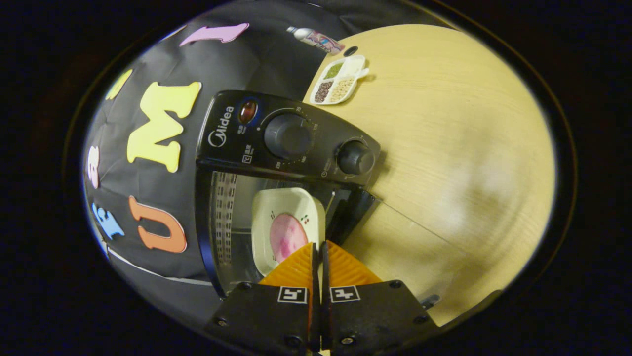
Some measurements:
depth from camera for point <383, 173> That's 20.0 centimeters.
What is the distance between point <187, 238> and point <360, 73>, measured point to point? They're about 80.3 centimeters apart.
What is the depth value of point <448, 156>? About 12.7 centimeters from the camera.
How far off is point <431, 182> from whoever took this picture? Approximately 14.3 centimeters.
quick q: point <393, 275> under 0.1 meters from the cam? No.
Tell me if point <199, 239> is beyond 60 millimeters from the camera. Yes.
